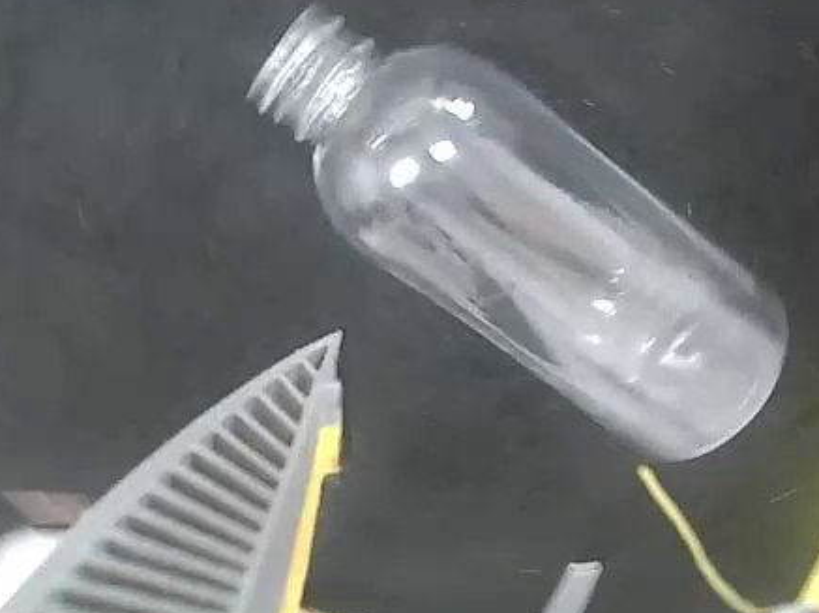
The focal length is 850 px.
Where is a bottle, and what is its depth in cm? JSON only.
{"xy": [448, 173], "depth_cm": 18.0}
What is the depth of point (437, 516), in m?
0.22
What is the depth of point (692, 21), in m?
0.17
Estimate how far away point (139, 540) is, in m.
0.09
